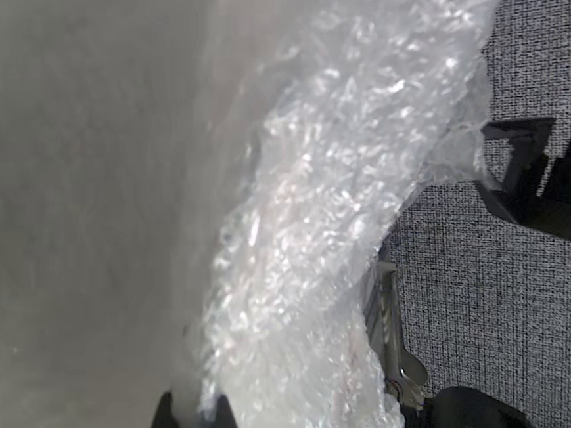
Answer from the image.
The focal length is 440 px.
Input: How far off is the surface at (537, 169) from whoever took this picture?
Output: I'd estimate 31.6cm.
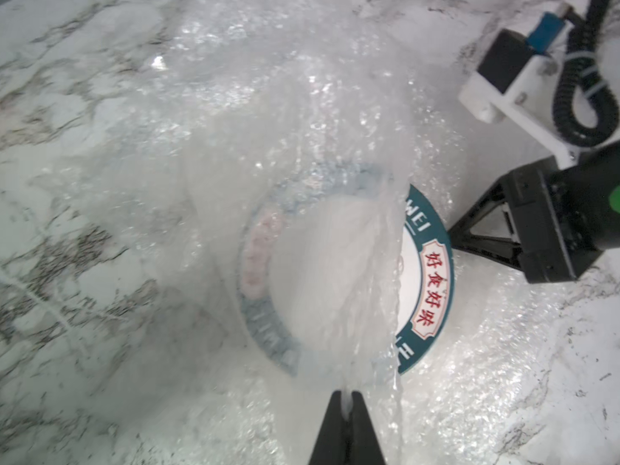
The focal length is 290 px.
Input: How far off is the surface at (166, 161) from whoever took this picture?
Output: I'd estimate 28.6cm.
